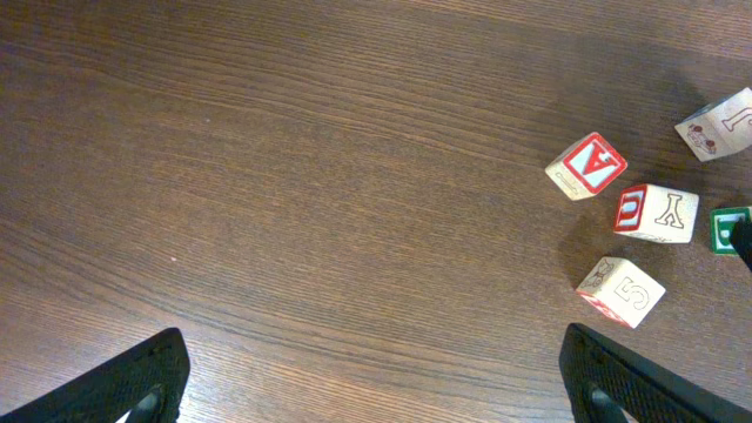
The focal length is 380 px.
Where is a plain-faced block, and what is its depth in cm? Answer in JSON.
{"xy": [656, 210], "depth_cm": 23.1}
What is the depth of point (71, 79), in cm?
30.3
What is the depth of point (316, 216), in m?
0.279
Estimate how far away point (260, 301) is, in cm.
27.7
